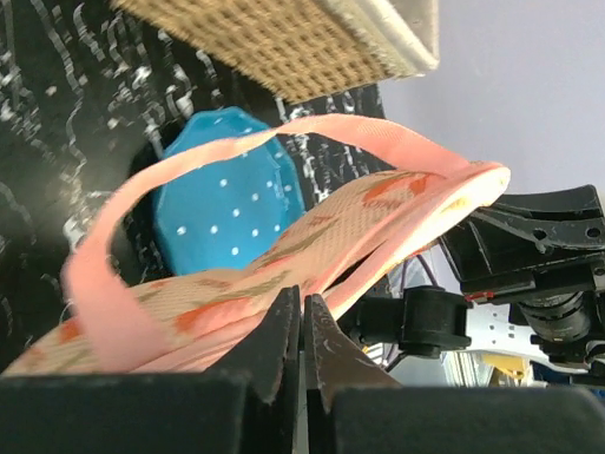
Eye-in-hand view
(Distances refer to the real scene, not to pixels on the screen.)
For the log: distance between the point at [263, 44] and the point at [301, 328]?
374 mm.
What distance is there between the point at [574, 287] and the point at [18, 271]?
368 mm.
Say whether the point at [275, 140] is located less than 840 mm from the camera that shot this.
Yes.
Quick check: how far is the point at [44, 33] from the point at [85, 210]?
125 mm.
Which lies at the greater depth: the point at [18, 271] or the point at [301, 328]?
The point at [18, 271].
